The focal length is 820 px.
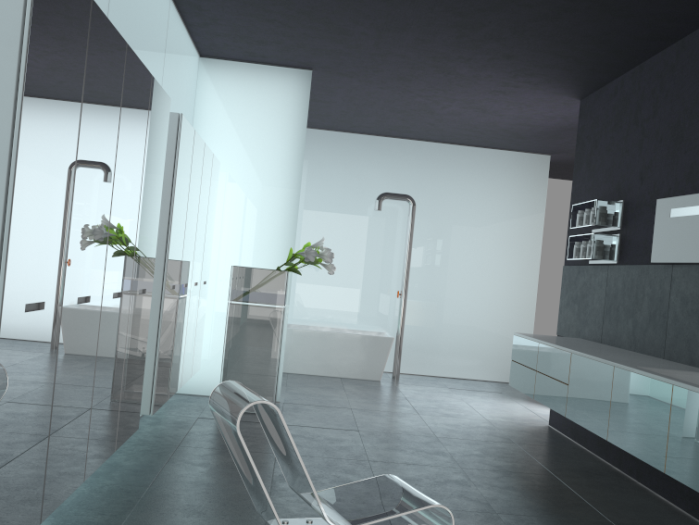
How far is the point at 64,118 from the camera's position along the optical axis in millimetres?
3249

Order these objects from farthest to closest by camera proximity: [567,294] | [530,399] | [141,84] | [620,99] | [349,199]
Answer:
[349,199], [530,399], [567,294], [620,99], [141,84]

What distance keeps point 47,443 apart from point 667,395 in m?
3.49

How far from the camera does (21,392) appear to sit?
3.05 metres

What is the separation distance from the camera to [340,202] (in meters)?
13.2

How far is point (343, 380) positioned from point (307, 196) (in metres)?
3.12

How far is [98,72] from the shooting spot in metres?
3.68

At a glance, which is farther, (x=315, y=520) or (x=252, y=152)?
(x=252, y=152)

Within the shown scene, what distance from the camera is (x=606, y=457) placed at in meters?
7.62

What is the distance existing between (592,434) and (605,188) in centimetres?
250

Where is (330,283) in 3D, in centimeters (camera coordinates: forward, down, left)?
(1315, 34, 31)

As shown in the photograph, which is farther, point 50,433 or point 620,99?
point 620,99

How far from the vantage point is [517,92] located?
9.40 meters

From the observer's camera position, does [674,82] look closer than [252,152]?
Yes

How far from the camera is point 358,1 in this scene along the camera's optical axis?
6853 millimetres

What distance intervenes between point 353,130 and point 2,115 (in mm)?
10411

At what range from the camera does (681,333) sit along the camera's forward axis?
6330 millimetres

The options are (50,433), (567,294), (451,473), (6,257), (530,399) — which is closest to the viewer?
(6,257)

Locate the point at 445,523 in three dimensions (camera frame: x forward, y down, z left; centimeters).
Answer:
(448, 144, -53)

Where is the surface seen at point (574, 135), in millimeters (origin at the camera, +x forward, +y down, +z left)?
(11591, -1799, -3192)

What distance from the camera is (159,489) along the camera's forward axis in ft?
17.7

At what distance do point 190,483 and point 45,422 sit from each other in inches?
93.8

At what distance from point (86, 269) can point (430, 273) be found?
9775 millimetres
